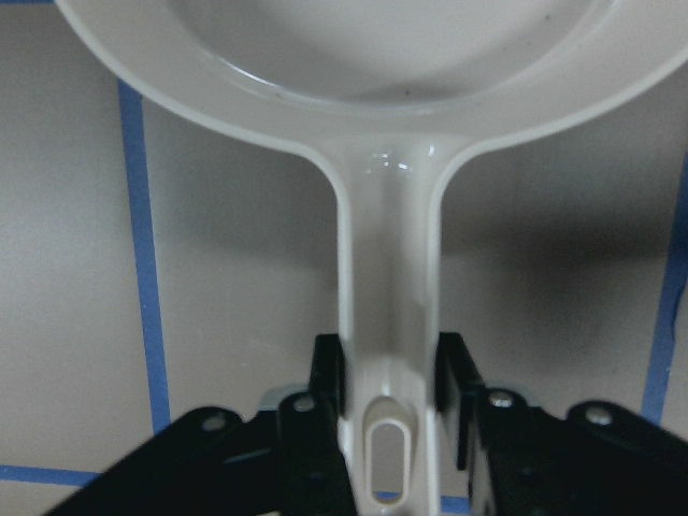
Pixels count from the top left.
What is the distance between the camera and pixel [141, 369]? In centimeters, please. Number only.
24.5

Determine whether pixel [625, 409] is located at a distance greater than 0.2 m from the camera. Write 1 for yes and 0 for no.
0

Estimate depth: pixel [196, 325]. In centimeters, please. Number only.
23.8

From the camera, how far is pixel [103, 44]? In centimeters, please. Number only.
14.6

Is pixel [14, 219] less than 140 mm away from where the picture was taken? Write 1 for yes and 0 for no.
0

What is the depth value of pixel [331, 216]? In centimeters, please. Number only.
22.2

